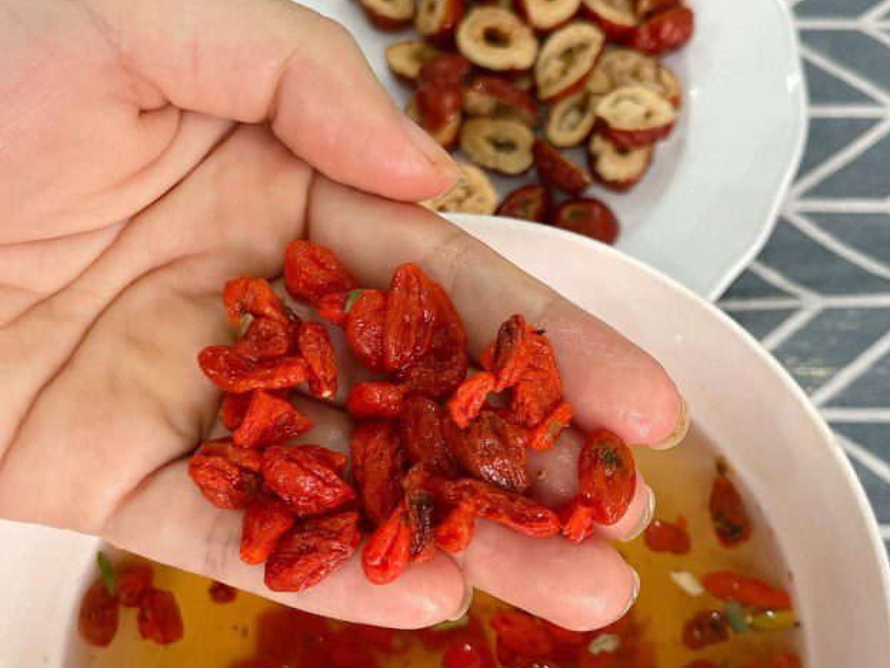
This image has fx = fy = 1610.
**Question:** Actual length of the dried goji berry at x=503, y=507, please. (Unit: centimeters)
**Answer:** 2.1 cm

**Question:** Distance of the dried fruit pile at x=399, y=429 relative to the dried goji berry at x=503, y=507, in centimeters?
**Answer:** 2.4 cm

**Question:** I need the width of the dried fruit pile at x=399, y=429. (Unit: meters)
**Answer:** 0.051 m

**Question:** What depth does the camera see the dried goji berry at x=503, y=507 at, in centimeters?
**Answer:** 26.3 cm

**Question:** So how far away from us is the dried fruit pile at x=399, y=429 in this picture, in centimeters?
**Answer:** 27.4 cm

